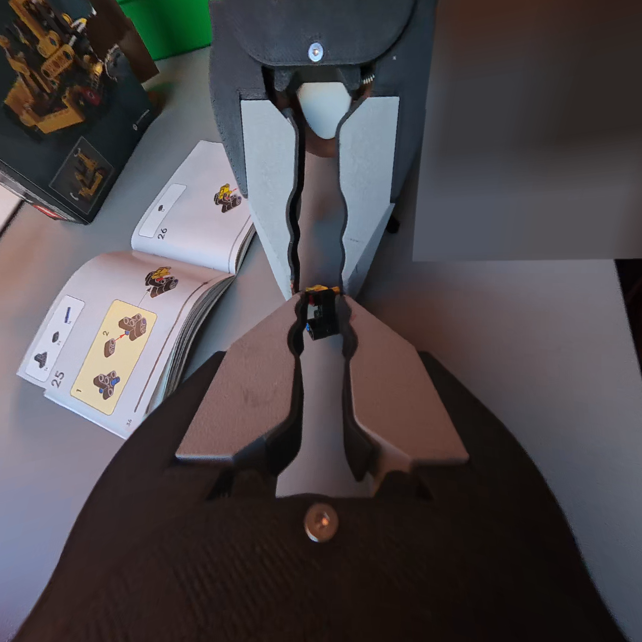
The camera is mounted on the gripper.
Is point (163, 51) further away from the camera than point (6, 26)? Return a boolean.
true

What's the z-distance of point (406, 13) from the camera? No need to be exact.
11 cm

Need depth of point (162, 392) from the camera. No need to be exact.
17 cm

